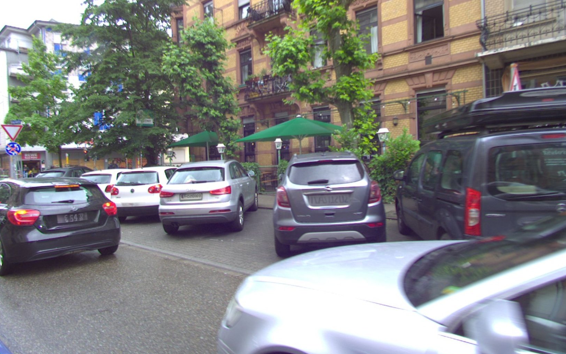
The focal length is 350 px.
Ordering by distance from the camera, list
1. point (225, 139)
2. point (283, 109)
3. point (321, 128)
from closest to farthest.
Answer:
point (321, 128) → point (225, 139) → point (283, 109)

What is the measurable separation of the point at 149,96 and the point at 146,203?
459 inches

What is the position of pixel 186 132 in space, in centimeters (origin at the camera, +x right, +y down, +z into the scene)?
(-648, -290, 2288)

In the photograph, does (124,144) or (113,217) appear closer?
(113,217)

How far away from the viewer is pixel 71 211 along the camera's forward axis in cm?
516

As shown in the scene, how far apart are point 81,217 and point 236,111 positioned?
11282mm

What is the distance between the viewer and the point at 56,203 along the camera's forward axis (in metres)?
5.01

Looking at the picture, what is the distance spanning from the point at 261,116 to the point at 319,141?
335cm

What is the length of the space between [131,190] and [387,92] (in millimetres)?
10372

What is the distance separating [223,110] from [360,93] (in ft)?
21.7

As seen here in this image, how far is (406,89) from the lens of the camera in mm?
13605

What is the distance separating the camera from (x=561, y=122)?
3.82m

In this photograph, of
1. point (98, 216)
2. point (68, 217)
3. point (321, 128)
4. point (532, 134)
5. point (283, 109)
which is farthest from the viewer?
point (283, 109)

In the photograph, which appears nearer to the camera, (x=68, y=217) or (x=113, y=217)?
(x=68, y=217)

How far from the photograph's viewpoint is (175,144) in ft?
62.3

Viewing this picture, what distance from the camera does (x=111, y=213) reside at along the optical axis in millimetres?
5885

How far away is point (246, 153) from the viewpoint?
64.1 feet

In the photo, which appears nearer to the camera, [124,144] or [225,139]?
[225,139]

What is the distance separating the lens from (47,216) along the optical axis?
16.2 feet

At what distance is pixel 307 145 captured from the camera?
16.6 m

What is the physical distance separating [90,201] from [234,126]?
35.2ft

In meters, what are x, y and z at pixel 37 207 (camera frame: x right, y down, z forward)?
(-3.59, 0.44, 4.87)

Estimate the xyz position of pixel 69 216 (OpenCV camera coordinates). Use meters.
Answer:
(-3.31, 0.60, 5.20)
